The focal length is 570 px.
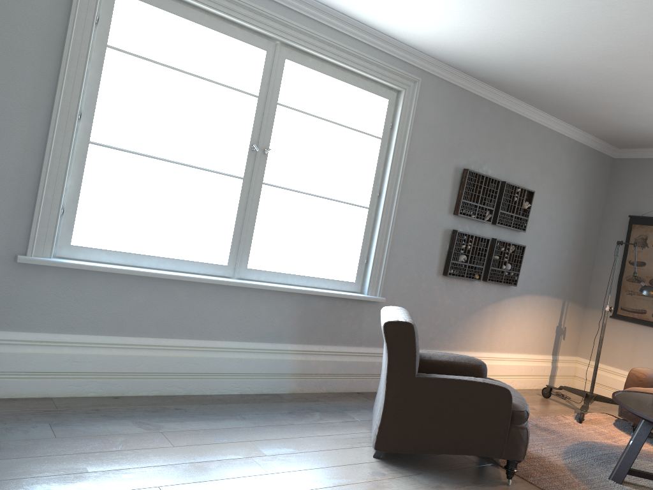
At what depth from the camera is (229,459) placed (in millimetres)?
2806

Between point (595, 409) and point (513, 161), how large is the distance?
2.53 m

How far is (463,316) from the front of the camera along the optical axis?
523 cm

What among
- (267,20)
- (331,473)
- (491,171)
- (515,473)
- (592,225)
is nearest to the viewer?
(331,473)

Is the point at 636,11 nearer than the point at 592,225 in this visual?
Yes

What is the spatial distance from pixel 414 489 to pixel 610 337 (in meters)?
4.25

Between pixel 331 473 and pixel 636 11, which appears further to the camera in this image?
pixel 636 11

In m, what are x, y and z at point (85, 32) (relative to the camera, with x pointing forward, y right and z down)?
(3.10, -1.32, -1.14)

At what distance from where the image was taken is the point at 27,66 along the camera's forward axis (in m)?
2.97

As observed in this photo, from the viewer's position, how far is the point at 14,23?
9.58ft

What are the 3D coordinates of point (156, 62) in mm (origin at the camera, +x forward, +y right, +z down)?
(3394, -1020, -1074)

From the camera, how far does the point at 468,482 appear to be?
3.07 m

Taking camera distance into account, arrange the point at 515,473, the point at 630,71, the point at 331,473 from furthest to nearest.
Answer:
the point at 630,71 > the point at 515,473 > the point at 331,473

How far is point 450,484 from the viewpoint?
9.84 ft

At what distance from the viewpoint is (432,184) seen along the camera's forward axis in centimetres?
480

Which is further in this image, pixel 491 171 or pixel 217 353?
pixel 491 171

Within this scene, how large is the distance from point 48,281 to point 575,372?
219 inches

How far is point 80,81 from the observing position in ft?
10.2

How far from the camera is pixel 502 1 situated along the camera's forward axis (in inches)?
132

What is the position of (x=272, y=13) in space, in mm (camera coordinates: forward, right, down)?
(3715, -354, -1495)

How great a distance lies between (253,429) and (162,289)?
1027 millimetres

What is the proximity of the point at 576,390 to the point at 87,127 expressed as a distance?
469 cm

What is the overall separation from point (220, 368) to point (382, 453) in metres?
1.21
